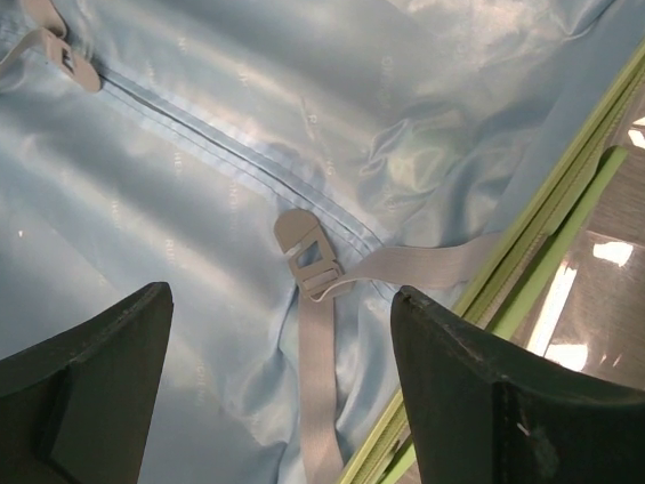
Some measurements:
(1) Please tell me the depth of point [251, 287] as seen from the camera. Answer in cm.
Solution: It's roughly 33.8 centimetres from the lens.
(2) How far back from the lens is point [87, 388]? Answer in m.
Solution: Roughly 0.086 metres.
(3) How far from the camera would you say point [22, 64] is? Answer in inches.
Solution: Around 15.0 inches.
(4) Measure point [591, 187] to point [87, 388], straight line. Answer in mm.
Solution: About 207 millimetres.
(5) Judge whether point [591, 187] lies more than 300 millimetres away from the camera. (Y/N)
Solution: N
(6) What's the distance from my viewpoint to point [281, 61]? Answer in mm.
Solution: Approximately 324 millimetres.
